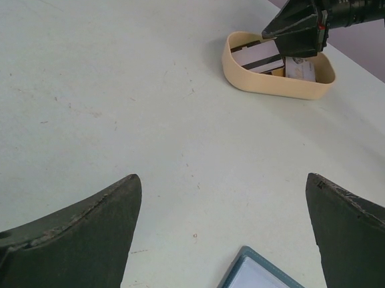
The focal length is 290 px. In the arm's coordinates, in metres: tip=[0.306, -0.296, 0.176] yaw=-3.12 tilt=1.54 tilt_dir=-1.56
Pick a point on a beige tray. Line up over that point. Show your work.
Beige tray: at (269, 84)
Spot straight below the gripper: (176, 266)
Gap right in the image: about 0.111 m
Gap up in the image: about 0.262 m
Image right, in the arm's axes = (cos(yaw), sin(yaw)) = (cos(-3.12), sin(-3.12)) = (-1.000, -0.022)
Image up, in the arm's axes = (-sin(yaw), cos(yaw)) = (0.022, -1.000)
Move = gap right * image right + gap up * image up = 0.111 * (-1.000, -0.022) + 0.262 * (0.022, -1.000) = (-0.105, -0.264) m
Goal = tip + move = (0.306, -0.296) + (-0.105, -0.264) = (0.201, -0.560) m
Distance to move = sqrt((-0.105)^2 + (-0.264)^2) = 0.284 m
Already lined up (within 0.02 m)? 0.284 >= 0.02, so no
